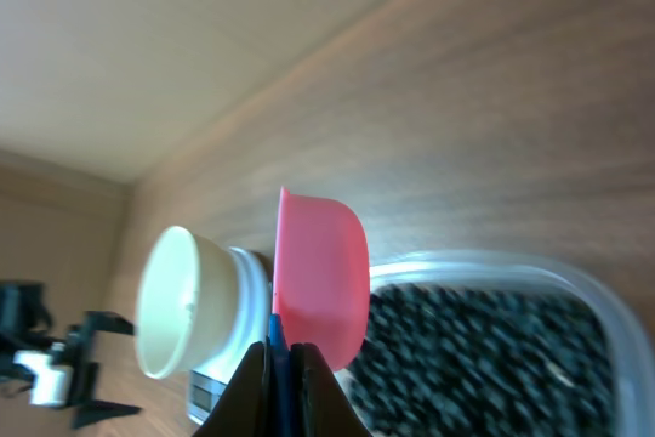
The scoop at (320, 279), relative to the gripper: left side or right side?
Right
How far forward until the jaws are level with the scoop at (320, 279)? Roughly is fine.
About 4 centimeters
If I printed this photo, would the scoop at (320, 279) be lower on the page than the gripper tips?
No
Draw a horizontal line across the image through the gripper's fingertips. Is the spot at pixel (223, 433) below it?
Yes
